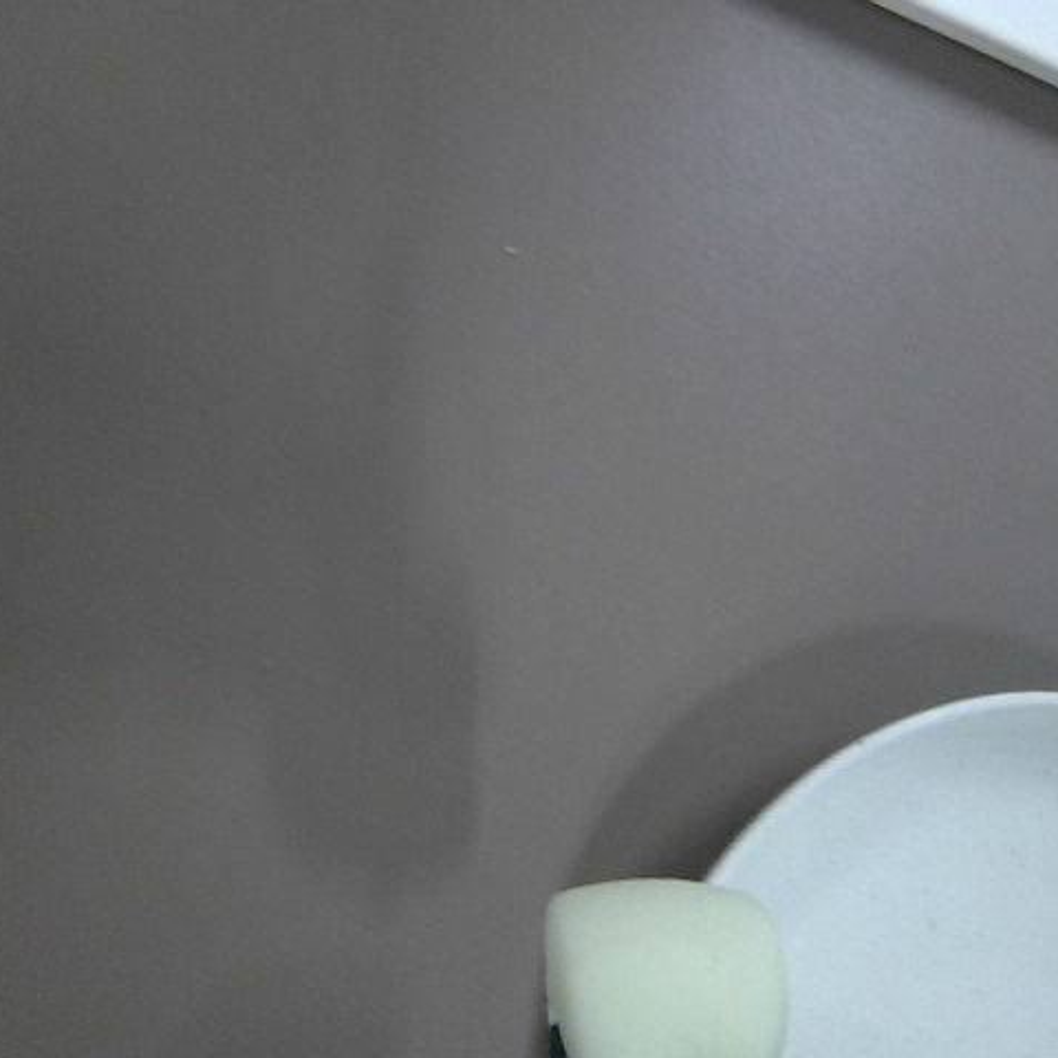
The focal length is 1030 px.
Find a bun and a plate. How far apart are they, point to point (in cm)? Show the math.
Bun: pixel (666, 964), depth ≈ 13.5 cm
Plate: pixel (1026, 882), depth ≈ 25.5 cm
Difference across the image ≈ 10.3 cm
Depth difference = 25.5 - 13.5 = 12.0 cm
Distance = sqrt(difference across the image^2 + depth difference^2) = sqrt(10.3^2 + 12.0^2) = 15.8 cm
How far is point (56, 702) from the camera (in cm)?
20.5
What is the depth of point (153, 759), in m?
0.209
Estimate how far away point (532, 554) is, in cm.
23.1
